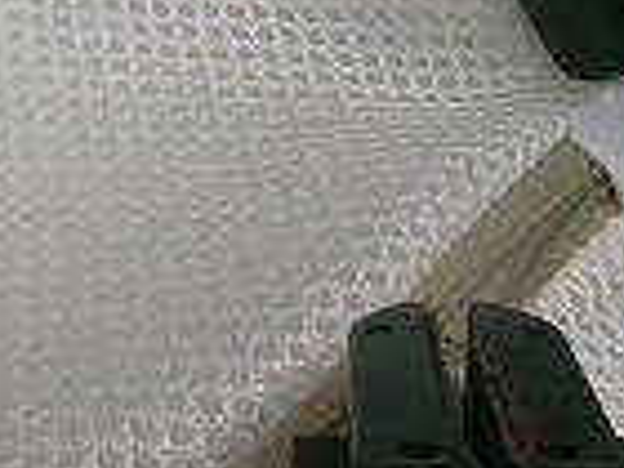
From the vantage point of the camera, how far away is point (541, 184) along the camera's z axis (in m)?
0.149

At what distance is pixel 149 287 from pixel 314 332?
33 mm

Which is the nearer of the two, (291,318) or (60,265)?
(291,318)

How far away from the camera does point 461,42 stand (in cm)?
16.6

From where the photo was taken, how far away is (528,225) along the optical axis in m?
0.145

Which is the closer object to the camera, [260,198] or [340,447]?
[340,447]

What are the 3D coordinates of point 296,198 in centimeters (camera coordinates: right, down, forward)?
(-0.2, -0.5, 15.3)

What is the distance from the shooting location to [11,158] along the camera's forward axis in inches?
6.51

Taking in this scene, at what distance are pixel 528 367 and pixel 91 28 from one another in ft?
0.380

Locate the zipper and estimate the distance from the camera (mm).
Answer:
(501, 256), 141 mm

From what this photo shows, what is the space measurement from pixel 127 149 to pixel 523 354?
0.313 feet

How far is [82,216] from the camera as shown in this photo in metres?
0.158

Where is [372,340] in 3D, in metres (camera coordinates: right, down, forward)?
(0.006, 0.011, 0.096)

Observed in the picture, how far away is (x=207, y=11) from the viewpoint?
0.175 metres

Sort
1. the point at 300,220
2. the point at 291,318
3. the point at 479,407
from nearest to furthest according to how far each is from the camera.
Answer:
1. the point at 479,407
2. the point at 291,318
3. the point at 300,220

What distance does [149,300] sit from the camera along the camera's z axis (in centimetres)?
13.9

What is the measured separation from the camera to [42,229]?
157 millimetres
